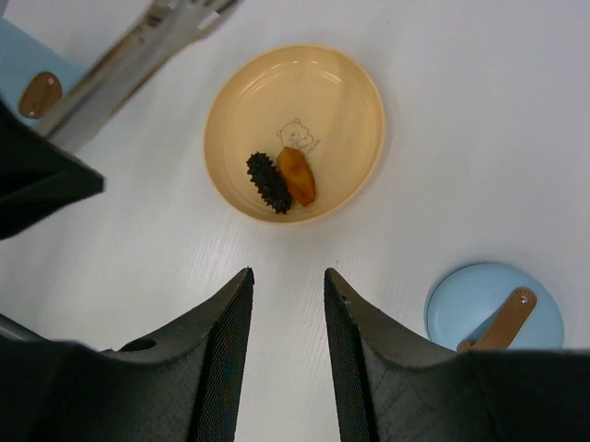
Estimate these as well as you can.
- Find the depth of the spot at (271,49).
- Its depth is about 426 mm.
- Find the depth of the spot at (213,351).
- Its depth is about 76 mm.
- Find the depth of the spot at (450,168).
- Its depth is about 352 mm.
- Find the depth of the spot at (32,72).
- Its depth is about 381 mm.
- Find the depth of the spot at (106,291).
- Its depth is about 440 mm.
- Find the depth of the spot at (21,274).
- Its depth is about 481 mm.
